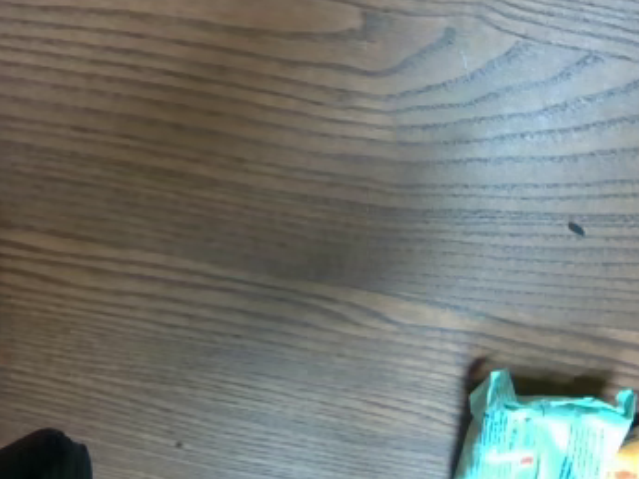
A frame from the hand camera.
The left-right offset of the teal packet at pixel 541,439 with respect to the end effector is 7.7 centimeters to the right.
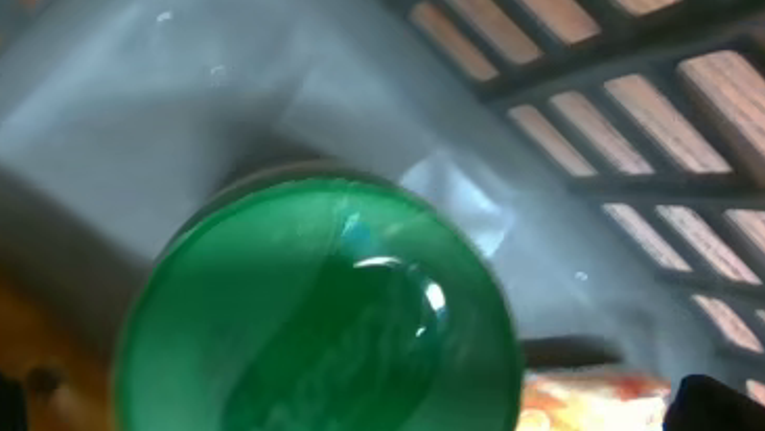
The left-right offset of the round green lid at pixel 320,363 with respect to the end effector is 0.2 centimeters to the left.
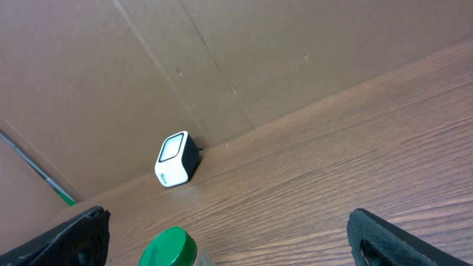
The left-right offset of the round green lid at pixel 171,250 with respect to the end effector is 7.2 centimeters to the left.
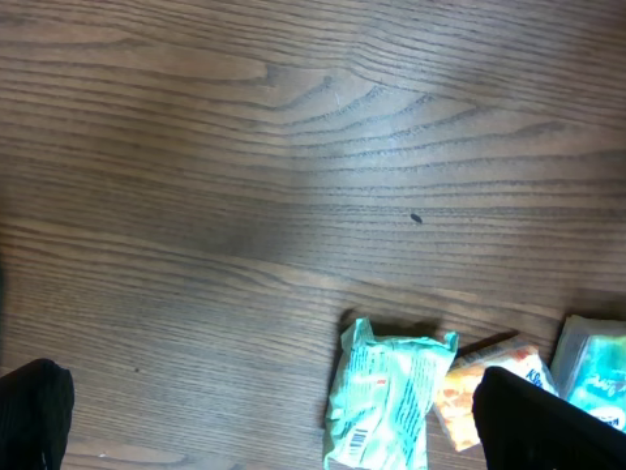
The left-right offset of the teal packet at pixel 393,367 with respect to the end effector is 7.9 centimeters to the right.
